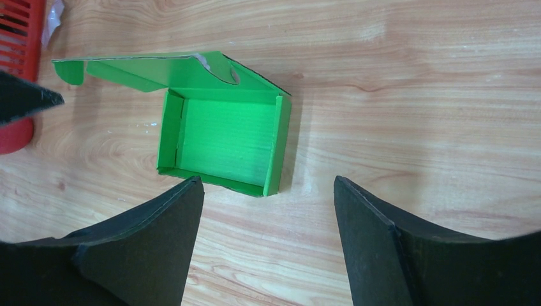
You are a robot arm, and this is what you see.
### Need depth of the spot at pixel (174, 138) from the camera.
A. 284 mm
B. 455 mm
A

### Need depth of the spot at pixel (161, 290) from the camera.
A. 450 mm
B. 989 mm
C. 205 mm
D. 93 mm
D

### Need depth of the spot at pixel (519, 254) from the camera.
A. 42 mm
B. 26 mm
A

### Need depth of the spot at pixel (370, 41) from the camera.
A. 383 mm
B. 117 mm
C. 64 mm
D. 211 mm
D

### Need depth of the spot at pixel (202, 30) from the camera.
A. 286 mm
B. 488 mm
A

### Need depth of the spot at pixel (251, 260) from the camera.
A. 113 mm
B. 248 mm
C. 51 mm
B

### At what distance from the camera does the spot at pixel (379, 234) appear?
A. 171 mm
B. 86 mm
B

